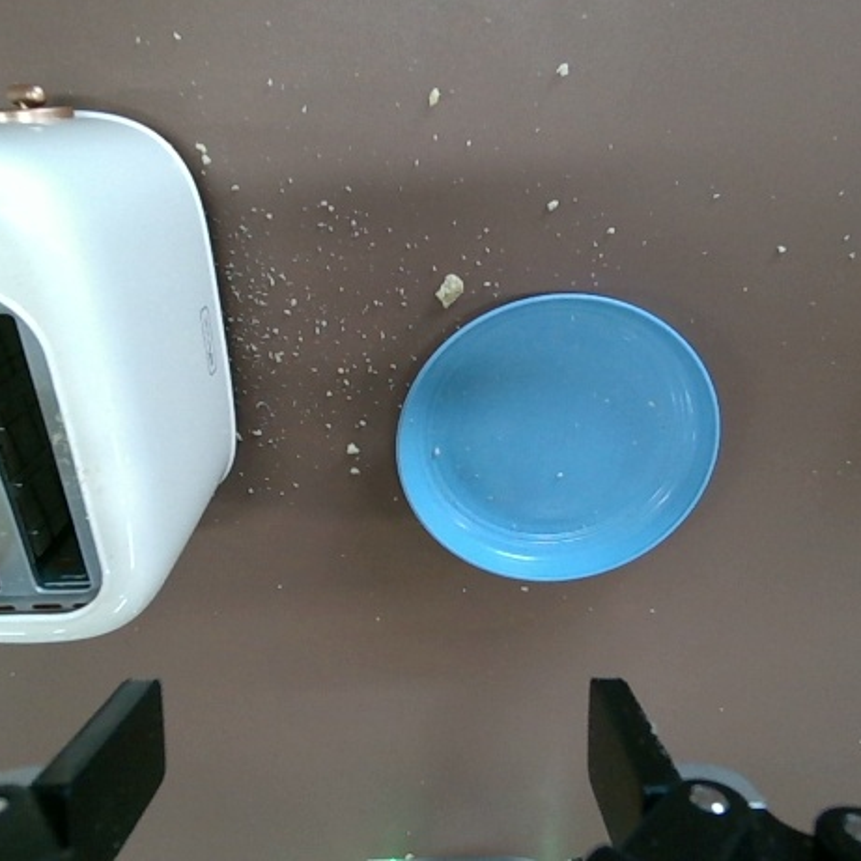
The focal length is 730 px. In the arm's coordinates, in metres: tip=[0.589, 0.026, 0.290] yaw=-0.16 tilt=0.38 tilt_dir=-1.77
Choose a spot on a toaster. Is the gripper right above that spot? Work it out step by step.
Toaster: at (30, 239)
Spot straight below the gripper: (411, 302)
Offset right in the picture: about -0.129 m
Offset up in the picture: about 0.075 m
Picture right, in the arm's axes = (cos(yaw), sin(yaw)) = (cos(-0.16), sin(-0.16)) = (0.987, -0.159)
Picture up, in the arm's axes = (-sin(yaw), cos(yaw)) = (0.159, 0.987)
Move = offset right * picture right + offset up * picture up = -0.129 * (0.987, -0.159) + 0.075 * (0.159, 0.987) = (-0.115, 0.095) m
Target = tip + move = (0.589, 0.026) + (-0.115, 0.095) = (0.474, 0.121) m
Length of the move = sqrt((-0.115)^2 + 0.095^2) = 0.149 m
Lined up (within 0.02 m)? 0.149 >= 0.02, so no
